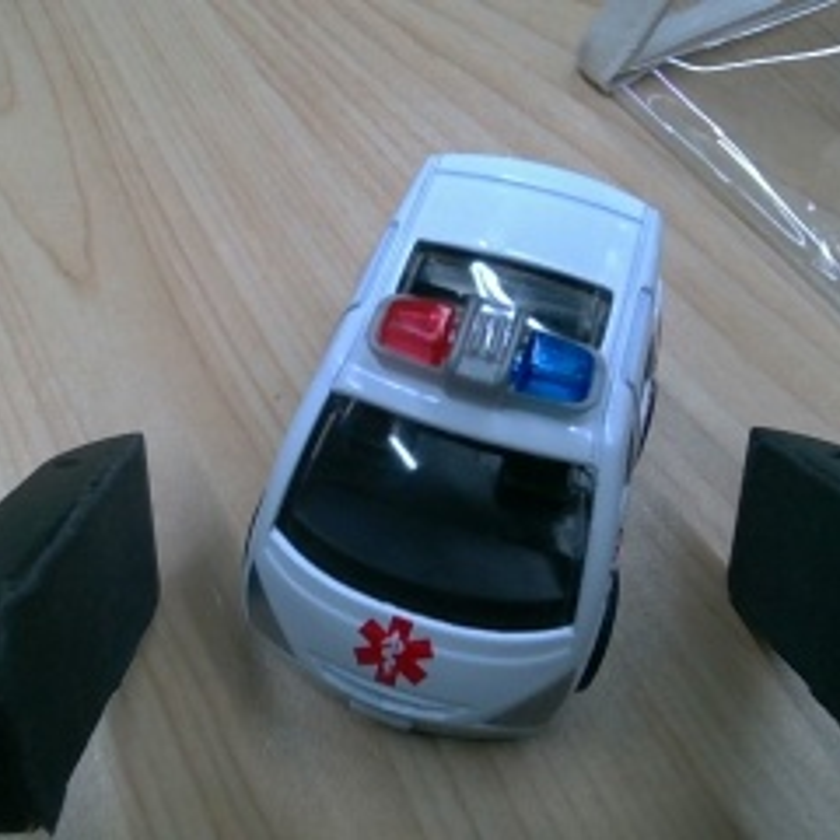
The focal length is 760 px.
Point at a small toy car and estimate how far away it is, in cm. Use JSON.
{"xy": [428, 568], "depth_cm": 8.1}
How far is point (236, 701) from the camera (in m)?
0.095
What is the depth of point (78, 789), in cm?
9.0
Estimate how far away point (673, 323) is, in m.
0.122
